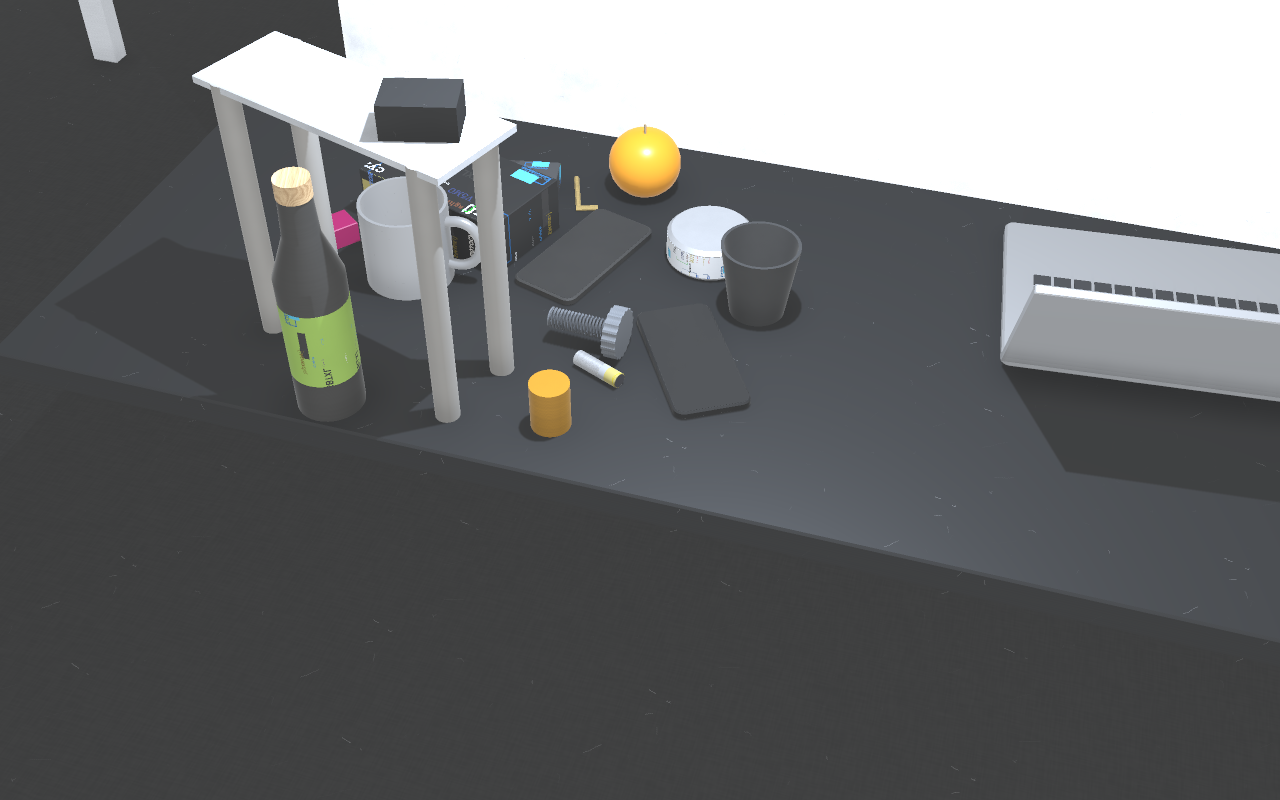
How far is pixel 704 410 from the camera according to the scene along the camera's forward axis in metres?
1.247

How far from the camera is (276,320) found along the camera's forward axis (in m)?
1.324

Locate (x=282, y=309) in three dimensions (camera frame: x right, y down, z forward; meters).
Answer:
(-0.292, -0.074, 1.171)

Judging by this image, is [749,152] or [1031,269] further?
[749,152]

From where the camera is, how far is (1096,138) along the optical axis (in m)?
1.656

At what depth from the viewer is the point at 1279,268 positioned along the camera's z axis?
139.6 cm

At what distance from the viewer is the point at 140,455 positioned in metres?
2.087

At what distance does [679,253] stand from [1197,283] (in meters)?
0.498

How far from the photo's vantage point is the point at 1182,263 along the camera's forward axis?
140.1 centimetres

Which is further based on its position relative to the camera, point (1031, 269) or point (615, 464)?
point (1031, 269)

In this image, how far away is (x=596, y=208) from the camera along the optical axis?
1.481 meters

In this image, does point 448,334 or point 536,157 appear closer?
point 448,334

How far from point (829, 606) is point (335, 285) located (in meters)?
0.949

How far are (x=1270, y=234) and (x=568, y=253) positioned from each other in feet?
2.775

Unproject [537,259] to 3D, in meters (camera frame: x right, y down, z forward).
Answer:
(-0.101, -0.138, 1.406)

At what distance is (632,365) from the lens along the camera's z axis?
4.270 feet

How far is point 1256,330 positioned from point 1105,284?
0.905 ft
